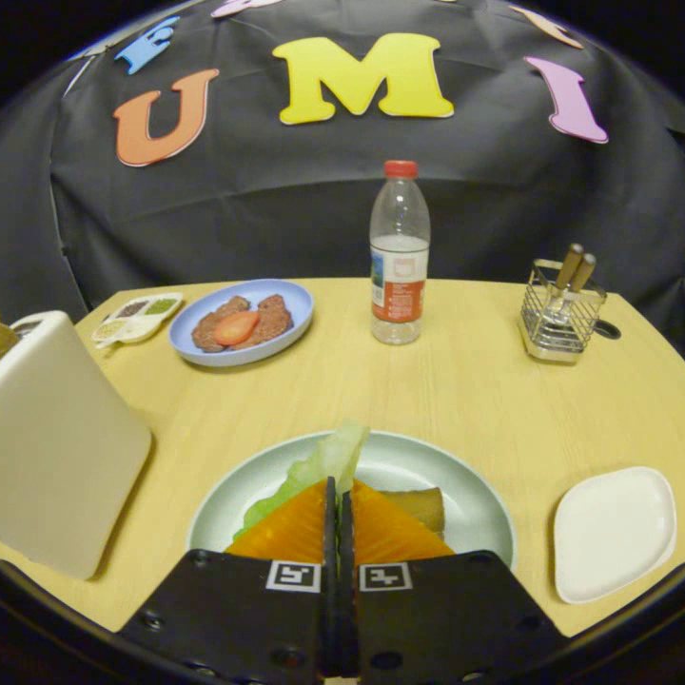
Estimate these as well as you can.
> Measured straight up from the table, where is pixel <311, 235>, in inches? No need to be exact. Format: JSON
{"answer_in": 3}
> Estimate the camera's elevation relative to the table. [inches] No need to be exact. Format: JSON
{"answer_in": 9}
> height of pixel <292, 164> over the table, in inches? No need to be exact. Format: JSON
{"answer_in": 11}
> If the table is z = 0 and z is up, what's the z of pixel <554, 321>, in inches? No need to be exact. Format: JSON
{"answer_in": 2}
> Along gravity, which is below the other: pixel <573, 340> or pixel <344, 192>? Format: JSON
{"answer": "pixel <573, 340>"}
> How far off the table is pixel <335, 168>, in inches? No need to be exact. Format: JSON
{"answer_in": 10}
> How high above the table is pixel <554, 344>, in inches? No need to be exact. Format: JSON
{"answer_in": 1}
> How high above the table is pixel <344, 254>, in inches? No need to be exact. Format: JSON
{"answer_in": 1}
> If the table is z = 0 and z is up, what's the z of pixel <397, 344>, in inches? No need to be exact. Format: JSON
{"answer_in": 0}
